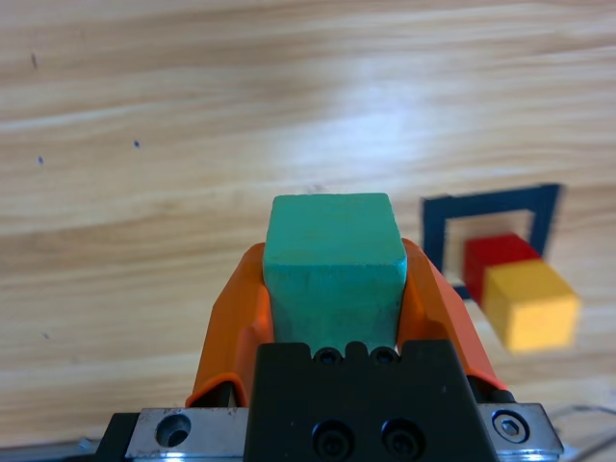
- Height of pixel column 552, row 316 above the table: 0.079 m
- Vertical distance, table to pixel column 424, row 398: 0.203 m
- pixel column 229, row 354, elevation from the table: 0.183 m
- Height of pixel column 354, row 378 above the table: 0.198 m
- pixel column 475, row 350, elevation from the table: 0.184 m
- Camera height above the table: 0.246 m
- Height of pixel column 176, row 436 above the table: 0.200 m
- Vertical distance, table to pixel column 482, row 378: 0.192 m
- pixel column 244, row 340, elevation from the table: 0.178 m
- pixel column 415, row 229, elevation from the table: 0.000 m
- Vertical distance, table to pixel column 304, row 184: 0.000 m
